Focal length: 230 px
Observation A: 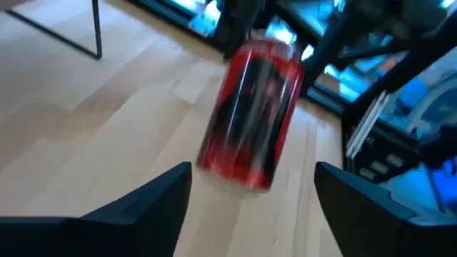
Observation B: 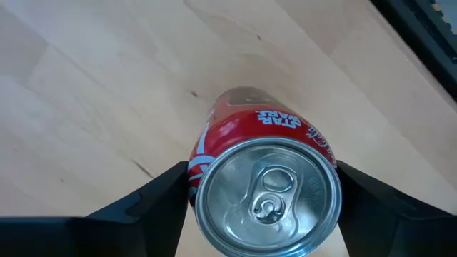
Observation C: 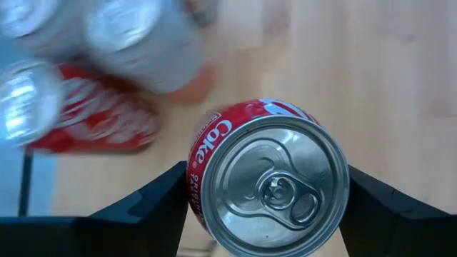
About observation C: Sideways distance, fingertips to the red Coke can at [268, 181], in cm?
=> Right: 0.3 cm
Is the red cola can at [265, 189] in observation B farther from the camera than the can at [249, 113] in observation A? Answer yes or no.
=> No
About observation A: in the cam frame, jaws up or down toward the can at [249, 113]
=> Up
